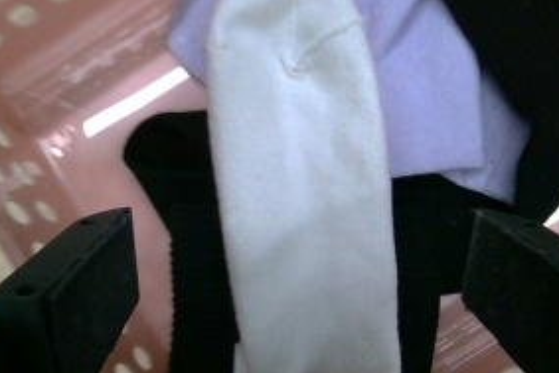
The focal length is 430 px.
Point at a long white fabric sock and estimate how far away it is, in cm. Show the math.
Position in the image: (297, 111)
Opposite edges: (226, 239), (390, 226)
Size in pixels = sqrt((390 - 226)^2 + (239 - 226)^2) = 165 px
Real size: about 4.9 cm
Distance = focal length * real size / size in pixels = 430 * 4.9 / 165 = 12.8 cm
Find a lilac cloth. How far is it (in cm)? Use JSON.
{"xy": [457, 131], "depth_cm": 14.9}
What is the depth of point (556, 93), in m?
0.143
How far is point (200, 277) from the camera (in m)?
0.150
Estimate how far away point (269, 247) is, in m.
0.128
